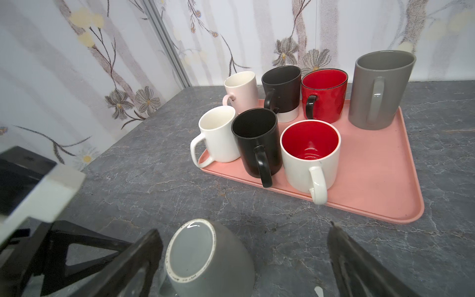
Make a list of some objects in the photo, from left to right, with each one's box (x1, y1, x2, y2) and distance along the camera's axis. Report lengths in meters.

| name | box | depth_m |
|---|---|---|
| light gray mug | [159, 219, 255, 297] | 0.170 |
| white mug | [190, 106, 240, 168] | 0.376 |
| pink tray | [202, 100, 424, 224] | 0.262 |
| white mug | [223, 71, 259, 114] | 0.393 |
| black mug | [232, 108, 282, 188] | 0.331 |
| black mug | [261, 65, 301, 123] | 0.347 |
| white mug | [280, 120, 341, 204] | 0.297 |
| red mug | [301, 69, 348, 123] | 0.320 |
| light gray mug | [349, 50, 416, 130] | 0.264 |

